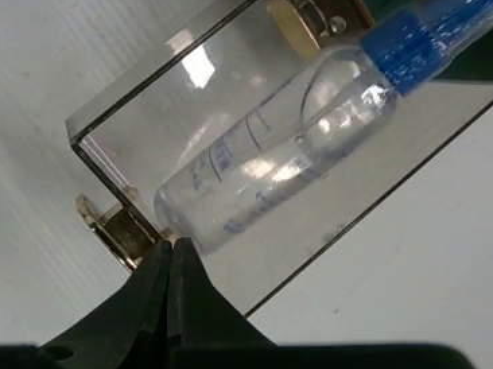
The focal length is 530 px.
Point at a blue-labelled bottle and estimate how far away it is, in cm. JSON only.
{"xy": [315, 119], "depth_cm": 16.3}
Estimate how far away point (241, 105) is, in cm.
30.0
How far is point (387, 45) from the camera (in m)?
0.161
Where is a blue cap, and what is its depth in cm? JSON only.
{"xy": [414, 45], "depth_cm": 15.9}
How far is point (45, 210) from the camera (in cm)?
27.7
